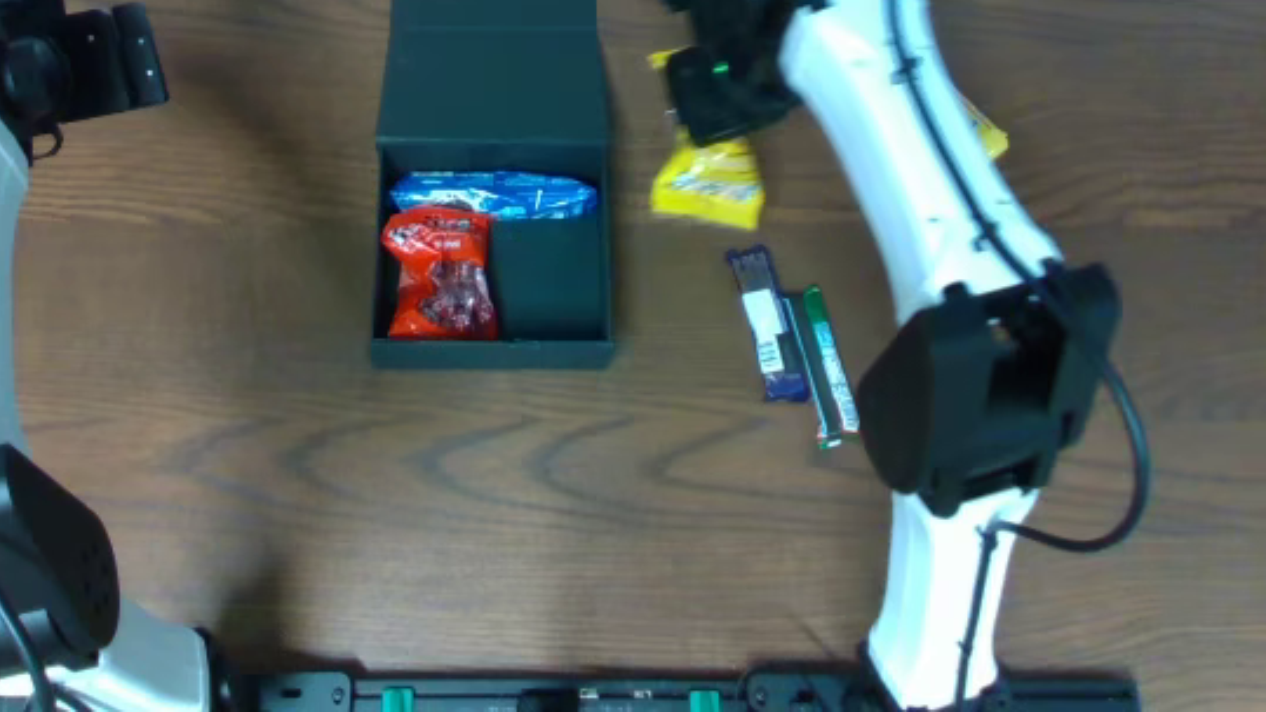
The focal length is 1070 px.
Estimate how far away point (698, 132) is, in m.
0.74
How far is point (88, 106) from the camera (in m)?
0.70
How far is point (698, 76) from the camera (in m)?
0.75
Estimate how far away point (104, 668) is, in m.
0.53
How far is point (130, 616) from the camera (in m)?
0.59
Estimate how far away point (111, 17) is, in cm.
68.5
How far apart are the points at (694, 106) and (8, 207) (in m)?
0.44
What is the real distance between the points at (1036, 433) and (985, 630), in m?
0.17
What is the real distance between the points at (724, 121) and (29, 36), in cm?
44.6
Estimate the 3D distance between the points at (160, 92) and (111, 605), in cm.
36.1
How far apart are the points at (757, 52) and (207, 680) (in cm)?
51.9
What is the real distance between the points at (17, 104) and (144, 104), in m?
0.19
